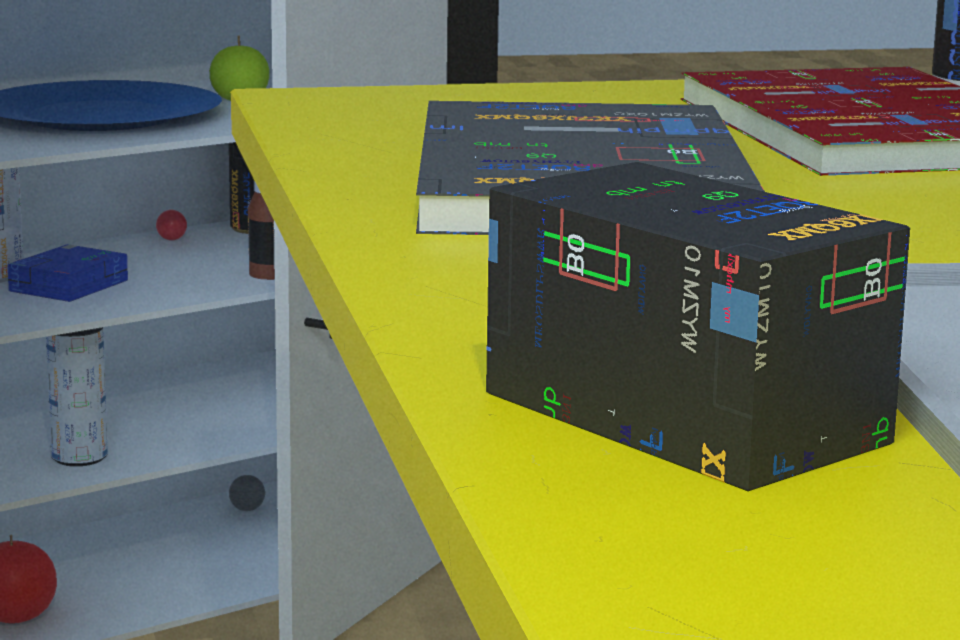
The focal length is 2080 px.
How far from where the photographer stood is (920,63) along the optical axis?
17.621ft

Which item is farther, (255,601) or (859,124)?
(255,601)

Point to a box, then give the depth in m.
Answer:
(697, 319), 0.628 m

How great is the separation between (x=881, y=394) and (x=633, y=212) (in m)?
0.097

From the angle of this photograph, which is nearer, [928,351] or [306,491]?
[928,351]

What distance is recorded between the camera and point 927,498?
622 mm

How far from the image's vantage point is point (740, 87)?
3.967ft

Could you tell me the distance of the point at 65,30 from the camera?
2093 millimetres

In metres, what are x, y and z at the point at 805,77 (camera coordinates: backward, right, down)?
(-1.246, 0.195, -0.145)

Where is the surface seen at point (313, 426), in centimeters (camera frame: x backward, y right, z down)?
(-188.9, -15.1, 9.7)

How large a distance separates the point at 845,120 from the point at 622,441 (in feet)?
1.634

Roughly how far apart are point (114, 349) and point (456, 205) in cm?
134.3

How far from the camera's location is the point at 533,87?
1.296 metres

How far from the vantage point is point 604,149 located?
102.1cm

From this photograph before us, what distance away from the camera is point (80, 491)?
6.273ft

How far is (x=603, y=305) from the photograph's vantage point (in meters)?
0.659

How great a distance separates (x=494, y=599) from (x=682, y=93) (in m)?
0.758

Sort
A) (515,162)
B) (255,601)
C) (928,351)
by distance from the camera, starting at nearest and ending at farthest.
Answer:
(928,351)
(515,162)
(255,601)
